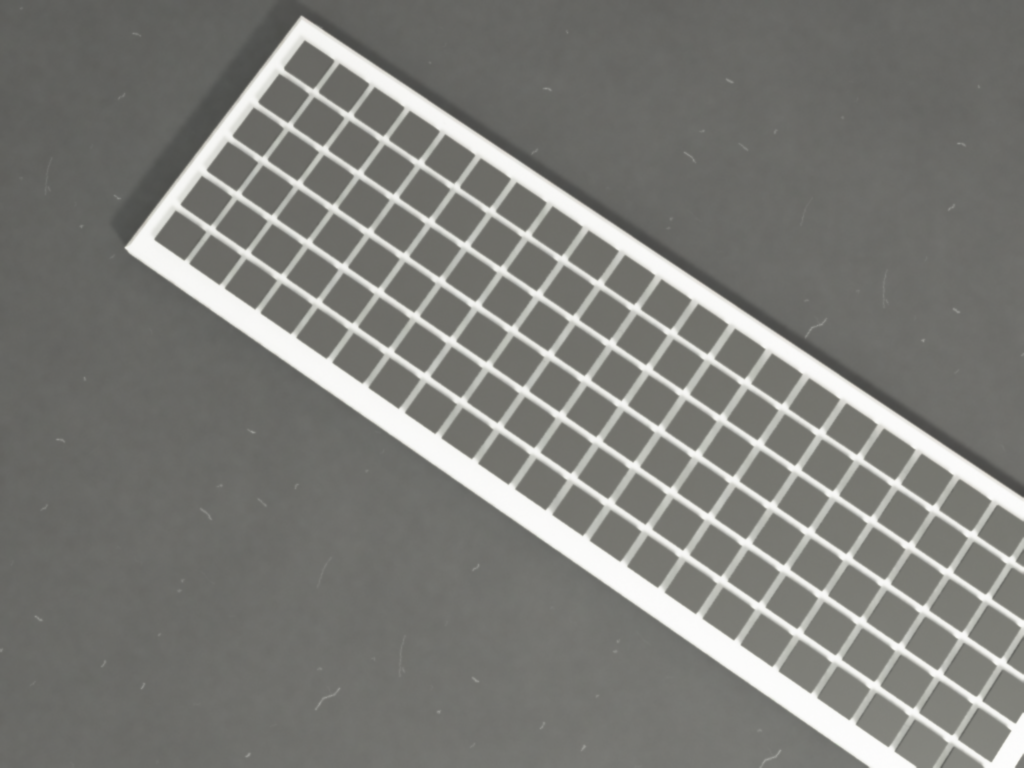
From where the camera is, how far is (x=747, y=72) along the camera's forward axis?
758 mm

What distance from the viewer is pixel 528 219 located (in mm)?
728

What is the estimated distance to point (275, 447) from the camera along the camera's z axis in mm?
727

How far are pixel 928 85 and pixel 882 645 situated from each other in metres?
0.253

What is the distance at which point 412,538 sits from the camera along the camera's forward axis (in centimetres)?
72.0

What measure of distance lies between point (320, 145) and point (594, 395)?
0.535 ft

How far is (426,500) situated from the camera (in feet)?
2.372

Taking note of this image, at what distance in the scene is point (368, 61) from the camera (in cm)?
74.5

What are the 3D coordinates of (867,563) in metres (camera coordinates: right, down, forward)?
(0.149, 0.075, 0.702)

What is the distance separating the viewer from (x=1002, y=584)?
2.300 feet

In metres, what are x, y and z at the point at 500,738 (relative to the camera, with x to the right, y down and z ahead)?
(-0.005, 0.149, 0.705)

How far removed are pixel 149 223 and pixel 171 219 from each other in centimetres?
1.1

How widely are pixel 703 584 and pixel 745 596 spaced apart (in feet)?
0.061

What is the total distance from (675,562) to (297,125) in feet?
0.821

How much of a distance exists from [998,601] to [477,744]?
0.740ft

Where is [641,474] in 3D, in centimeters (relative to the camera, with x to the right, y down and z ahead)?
(5.5, 3.8, 71.1)

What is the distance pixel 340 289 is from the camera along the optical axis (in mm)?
722

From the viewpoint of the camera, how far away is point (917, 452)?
71.4 centimetres
